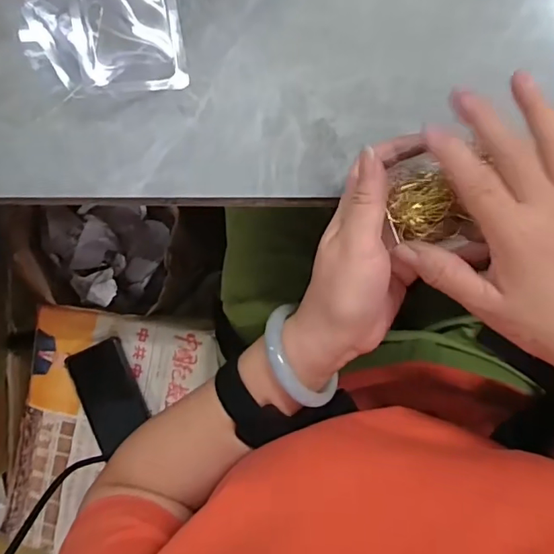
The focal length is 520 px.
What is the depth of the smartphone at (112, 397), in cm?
67.8
